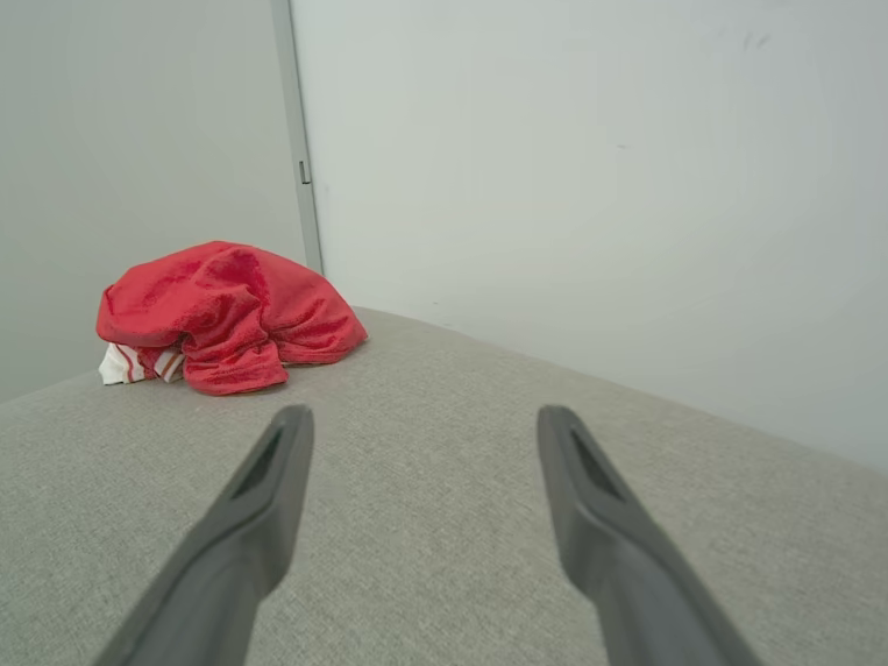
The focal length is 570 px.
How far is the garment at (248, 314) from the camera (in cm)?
45.3
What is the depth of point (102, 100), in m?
0.706
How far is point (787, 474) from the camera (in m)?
0.333
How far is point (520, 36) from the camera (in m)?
0.601
